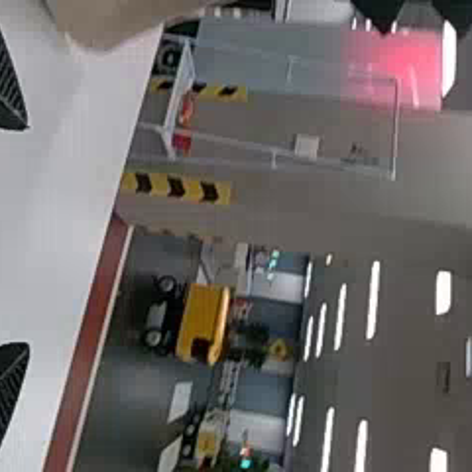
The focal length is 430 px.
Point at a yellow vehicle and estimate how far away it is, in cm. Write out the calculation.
Location: (189, 309)
Edge pixels: (181, 358), (193, 284)
Apparent size = √((193 − 181)² + (358 − 284)²) = 75 px
Physical size ≈ 71.5 cm
Distance = focal length × physical size ÷ apparent size = 430 × 71.5 ÷ 75 = 409.9 cm
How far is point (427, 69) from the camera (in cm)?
243.0
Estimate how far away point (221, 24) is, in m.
2.683
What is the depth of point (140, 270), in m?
3.754
